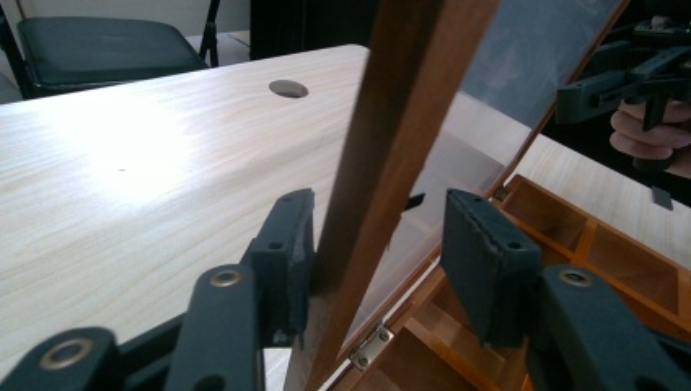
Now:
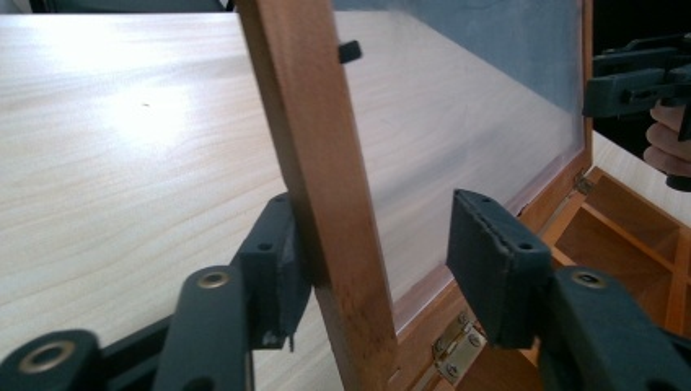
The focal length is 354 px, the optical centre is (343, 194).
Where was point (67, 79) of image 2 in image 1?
[53, 156]
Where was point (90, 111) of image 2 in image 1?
[74, 182]
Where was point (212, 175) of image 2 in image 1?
[182, 224]
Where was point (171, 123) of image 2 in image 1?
[145, 182]
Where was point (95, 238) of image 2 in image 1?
[85, 291]
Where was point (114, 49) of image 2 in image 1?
[92, 123]
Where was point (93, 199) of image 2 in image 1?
[82, 258]
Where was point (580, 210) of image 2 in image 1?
hidden
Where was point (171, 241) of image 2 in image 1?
[149, 286]
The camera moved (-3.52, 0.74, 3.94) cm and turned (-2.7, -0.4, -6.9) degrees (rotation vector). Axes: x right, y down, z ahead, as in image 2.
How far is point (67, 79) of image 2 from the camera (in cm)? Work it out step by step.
Same point in image 1: (53, 156)
Lens distortion: small
With the camera's turn undone = (53, 156) rotated by (2.7, 0.4, 6.9) degrees = (62, 105)
Parallax in y = 105 - 79 = 26 px
Pixels from centre = 105 - 194 = -89 px
Depth = (focal length * move down - pixels from centre * move ahead) / parallax = (354 * 0.74 - (-89) * 3.94) / 26 = (261.96 - (-350.66)) / 26 = 612.62 / 26 = 23.6 cm
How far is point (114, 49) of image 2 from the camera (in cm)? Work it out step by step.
Same point in image 1: (92, 123)
Lens distortion: small
With the camera's turn undone = (92, 123) rotated by (2.7, 0.4, 6.9) degrees = (104, 76)
Parallax in y = 76 - 49 = 27 px
Pixels from centre = 76 - 194 = -118 px
Depth = (focal length * move down - pixels from centre * move ahead) / parallax = (354 * 0.74 - (-118) * 3.94) / 27 = (261.96 - (-464.92)) / 27 = 726.88 / 27 = 26.9 cm
